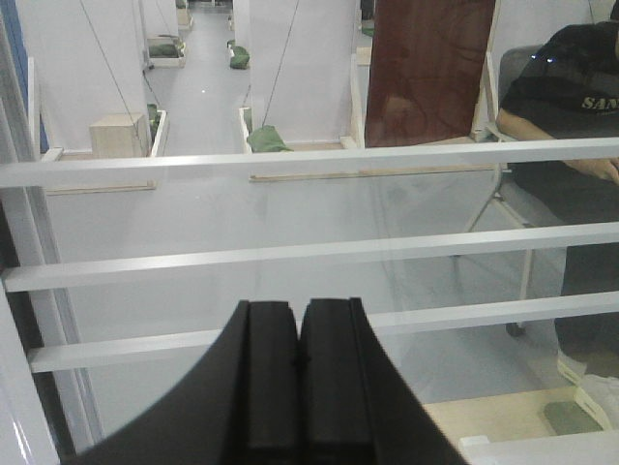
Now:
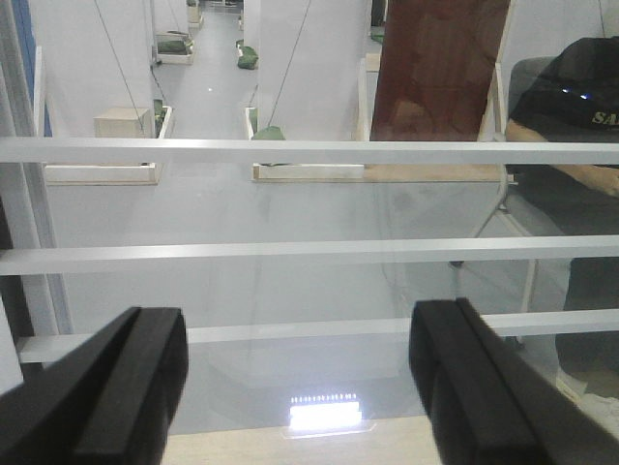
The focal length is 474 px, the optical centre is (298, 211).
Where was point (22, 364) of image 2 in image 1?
[34, 374]
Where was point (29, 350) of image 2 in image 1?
[40, 360]
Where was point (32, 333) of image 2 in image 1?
[41, 345]
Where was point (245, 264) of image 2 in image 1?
[245, 268]
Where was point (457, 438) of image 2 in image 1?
on the gripper
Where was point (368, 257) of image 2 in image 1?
[365, 253]
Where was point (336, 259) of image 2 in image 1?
[334, 257]
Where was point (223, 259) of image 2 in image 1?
[224, 263]
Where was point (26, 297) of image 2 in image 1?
[34, 312]
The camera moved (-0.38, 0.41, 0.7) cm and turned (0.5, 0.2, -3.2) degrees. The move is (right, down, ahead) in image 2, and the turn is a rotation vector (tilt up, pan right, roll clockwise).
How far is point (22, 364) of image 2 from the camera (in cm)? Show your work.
Match in image 1: (34, 374)
Lens distortion: small
Without the rotation = (34, 374) rotated by (-0.5, -0.2, 3.2) degrees = (22, 364)
Parallax in x = 22 - 22 = 0 px, too small to triangulate
Depth by eye ≈ 33.2 cm
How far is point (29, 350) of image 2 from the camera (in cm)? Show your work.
Match in image 1: (40, 360)
Lens distortion: small
Without the rotation = (40, 360) rotated by (-0.5, -0.2, 3.2) degrees = (29, 350)
Parallax in x = 29 - 29 = 0 px, too small to triangulate
Depth by eye ≈ 32.6 cm
